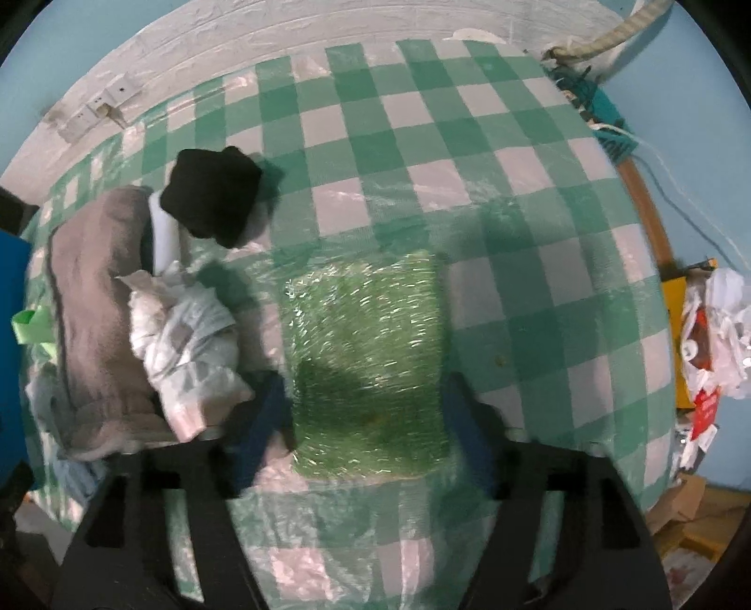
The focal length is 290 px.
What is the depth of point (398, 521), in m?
0.12
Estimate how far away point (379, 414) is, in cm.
13.4
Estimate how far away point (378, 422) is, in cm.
13.2
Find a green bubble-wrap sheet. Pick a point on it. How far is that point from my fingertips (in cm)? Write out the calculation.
Where the fingertips would meet: pixel (365, 384), depth ≈ 12.9 cm
Green bubble-wrap sheet: pixel (366, 357), depth ≈ 14.3 cm
Forward = object depth − fingertip depth = 14.3 − 12.9 = 1.4 cm
Right of the fingertips ≈ 0.1 cm
Down from the fingertips ≈ -1.0 cm
Straight-line distance = √(forward² + right² + down²) = √(1.4² + 0.1² + (-1.0)²) = 1.7 cm
